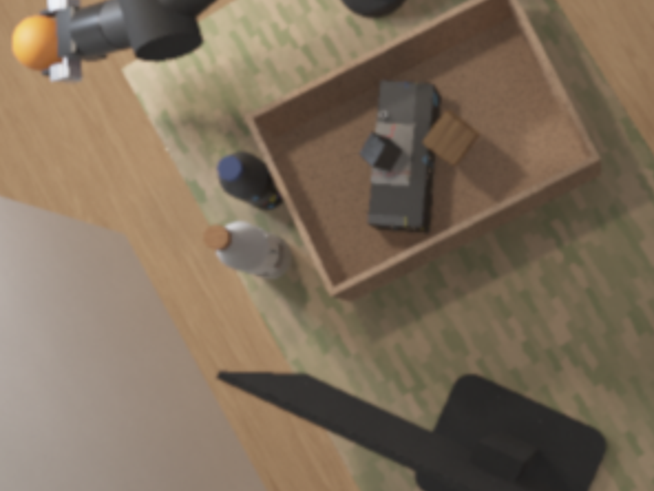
Operator: What's the camera's distance to the bottle at (x=248, y=180), in m?
Robot: In this image, the depth of the bottle at (x=248, y=180) is roughly 1.5 m.
Operator: Is it the block at (x=451, y=138) or point (x=51, y=200) that's farther from the camera?
Robot: Measured from the camera, the farther of the block at (x=451, y=138) and point (x=51, y=200) is point (x=51, y=200).
Operator: Compute the depth of point (x=491, y=215) in camera coordinates. Give it in m.
Robot: In camera coordinates, point (x=491, y=215) has a depth of 1.5 m.
Operator: Depth estimate for point (x=334, y=102), please. Give it in m.
Robot: From the viewpoint of this photo, point (x=334, y=102) is 1.6 m away.
